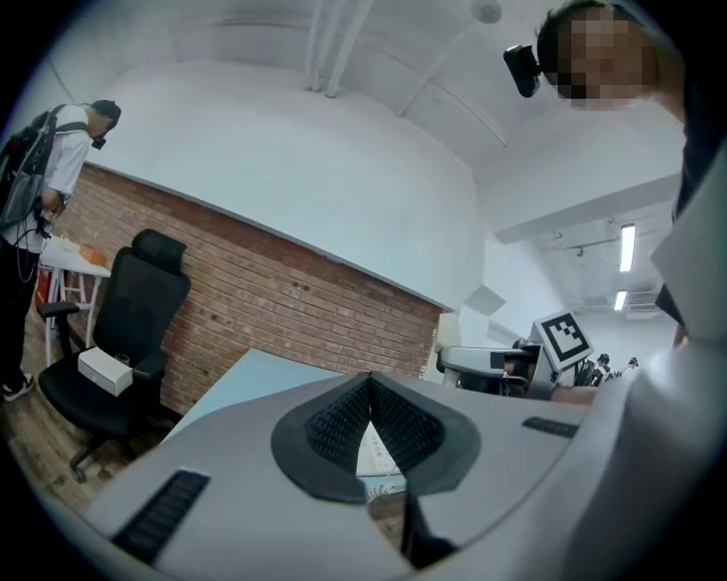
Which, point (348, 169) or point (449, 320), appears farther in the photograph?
point (348, 169)

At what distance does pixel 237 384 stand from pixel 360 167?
1397 millimetres

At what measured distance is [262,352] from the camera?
2.866 feet

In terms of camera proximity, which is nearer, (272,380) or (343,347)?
(272,380)

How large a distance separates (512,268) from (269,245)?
95.81 inches

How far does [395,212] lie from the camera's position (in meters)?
1.132

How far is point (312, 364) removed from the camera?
3.229ft

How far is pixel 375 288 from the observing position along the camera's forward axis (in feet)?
3.872

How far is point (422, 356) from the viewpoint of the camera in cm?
128.1

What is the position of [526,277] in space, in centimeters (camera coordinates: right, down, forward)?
(217.8, -15.2, 183.4)

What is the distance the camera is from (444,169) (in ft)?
4.637

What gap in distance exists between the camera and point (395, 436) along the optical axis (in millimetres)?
76

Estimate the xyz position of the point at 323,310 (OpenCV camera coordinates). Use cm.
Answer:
(-26.7, 13.5, 104.0)

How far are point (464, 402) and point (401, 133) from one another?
194.9 centimetres

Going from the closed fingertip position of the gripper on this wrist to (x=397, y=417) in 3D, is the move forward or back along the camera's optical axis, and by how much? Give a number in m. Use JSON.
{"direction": "back", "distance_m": 0.033}

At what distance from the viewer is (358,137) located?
1.082 m

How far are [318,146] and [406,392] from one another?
4.588 feet

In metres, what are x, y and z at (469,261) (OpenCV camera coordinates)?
(0.848, -0.222, 1.278)

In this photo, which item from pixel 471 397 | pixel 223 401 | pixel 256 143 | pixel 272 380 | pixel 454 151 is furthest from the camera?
pixel 454 151

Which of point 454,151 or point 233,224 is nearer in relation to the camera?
point 233,224

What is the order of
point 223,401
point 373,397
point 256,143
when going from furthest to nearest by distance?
point 256,143
point 223,401
point 373,397

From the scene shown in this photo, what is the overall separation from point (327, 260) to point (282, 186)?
0.532 meters

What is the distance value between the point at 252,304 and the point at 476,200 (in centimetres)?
221.2

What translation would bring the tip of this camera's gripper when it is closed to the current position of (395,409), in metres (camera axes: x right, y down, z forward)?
(0.008, 0.010, -0.031)

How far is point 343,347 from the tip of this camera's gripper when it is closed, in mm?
1021

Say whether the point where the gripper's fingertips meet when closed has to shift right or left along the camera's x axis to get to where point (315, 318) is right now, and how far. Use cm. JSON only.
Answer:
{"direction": "left", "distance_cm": 32.0}

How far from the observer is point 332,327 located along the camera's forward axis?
1.051m
